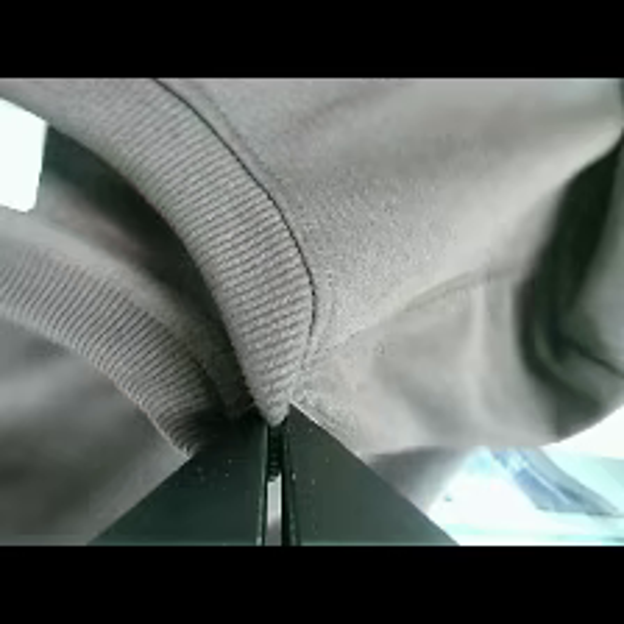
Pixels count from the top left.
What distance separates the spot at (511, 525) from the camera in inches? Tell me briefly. Close to 14.2 inches.
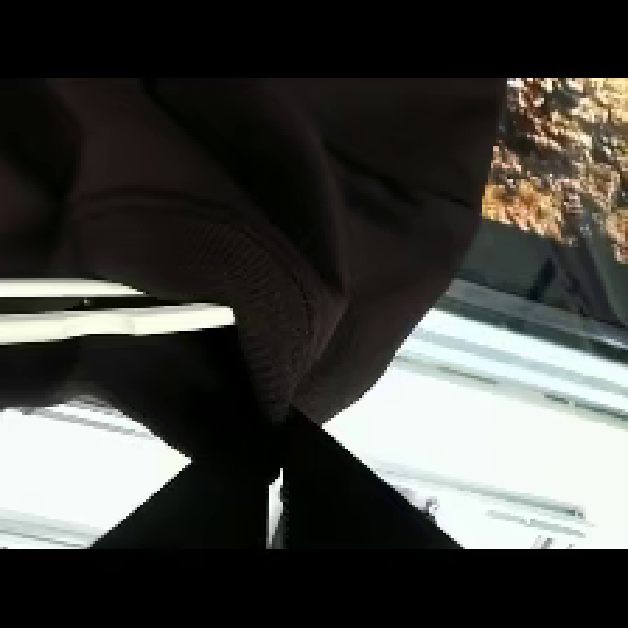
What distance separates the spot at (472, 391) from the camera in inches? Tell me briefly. Close to 17.0 inches.
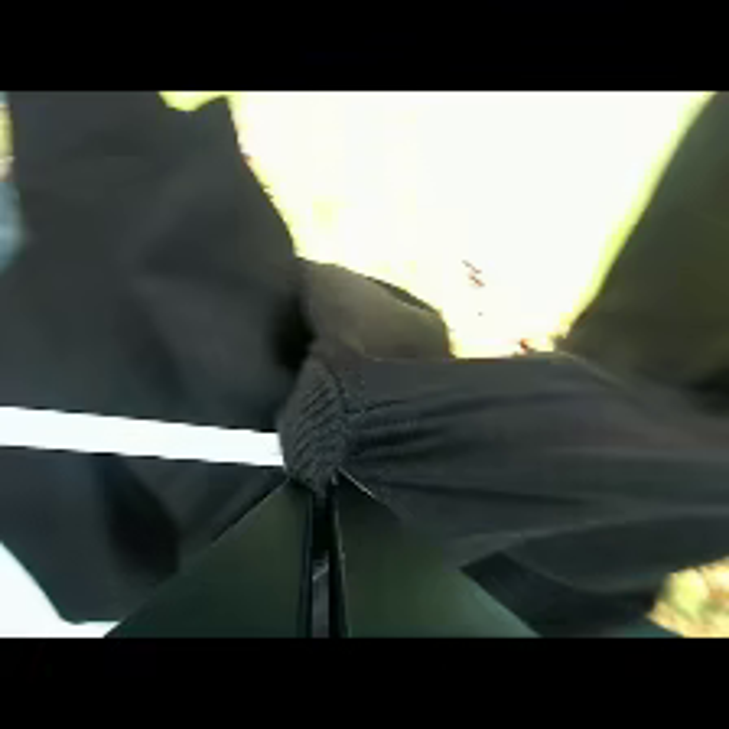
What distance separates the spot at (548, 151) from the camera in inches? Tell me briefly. Close to 17.5 inches.
